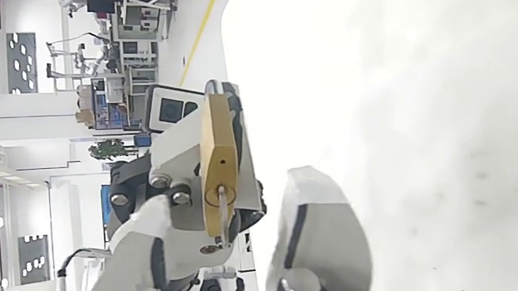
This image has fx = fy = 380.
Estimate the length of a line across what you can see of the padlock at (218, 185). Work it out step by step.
Physical span ≈ 5.7 cm
Edges: (218, 93), (218, 239)
Span in pixels = 239 − 93 = 146 px
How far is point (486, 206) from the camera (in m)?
0.232
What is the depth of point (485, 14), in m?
0.220
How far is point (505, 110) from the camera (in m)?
0.214
